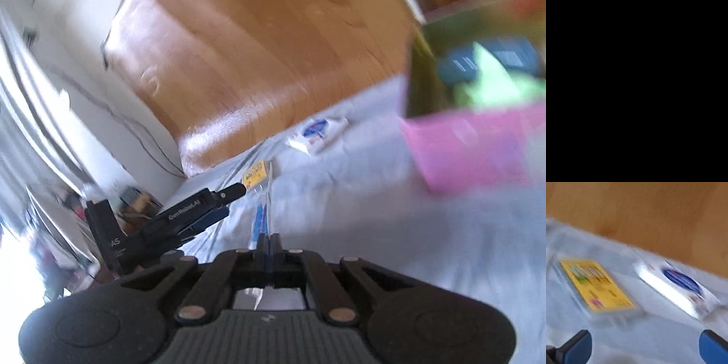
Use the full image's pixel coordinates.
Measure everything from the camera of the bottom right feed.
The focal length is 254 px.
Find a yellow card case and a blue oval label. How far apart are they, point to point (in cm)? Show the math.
Yellow card case: pixel (597, 292), depth: about 22.3 cm
Blue oval label: pixel (682, 281), depth: about 31.3 cm
Gap in the image plane: about 8.9 cm
Depth gap = 31.3 - 22.3 = 9.0 cm
Distance = sqrt(gap in the image plane^2 + depth gap^2) = sqrt(8.9^2 + 9.0^2) = 12.7 cm
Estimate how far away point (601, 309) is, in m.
0.207
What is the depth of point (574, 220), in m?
0.388
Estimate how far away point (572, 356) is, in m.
0.111
